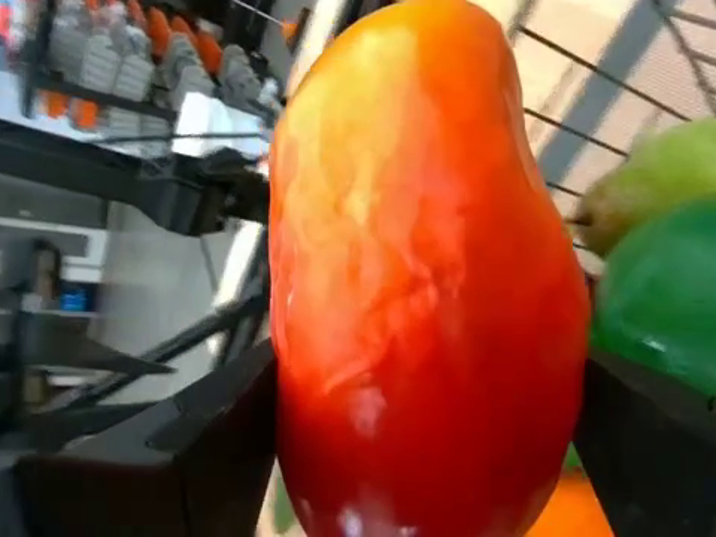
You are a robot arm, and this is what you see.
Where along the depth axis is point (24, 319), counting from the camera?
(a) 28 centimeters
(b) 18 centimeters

a

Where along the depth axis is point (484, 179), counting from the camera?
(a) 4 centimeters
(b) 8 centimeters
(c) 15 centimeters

b

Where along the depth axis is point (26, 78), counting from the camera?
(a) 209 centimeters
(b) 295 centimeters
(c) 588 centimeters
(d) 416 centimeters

a

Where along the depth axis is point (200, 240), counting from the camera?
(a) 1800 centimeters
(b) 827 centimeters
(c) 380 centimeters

c

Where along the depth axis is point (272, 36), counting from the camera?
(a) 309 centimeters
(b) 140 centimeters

a

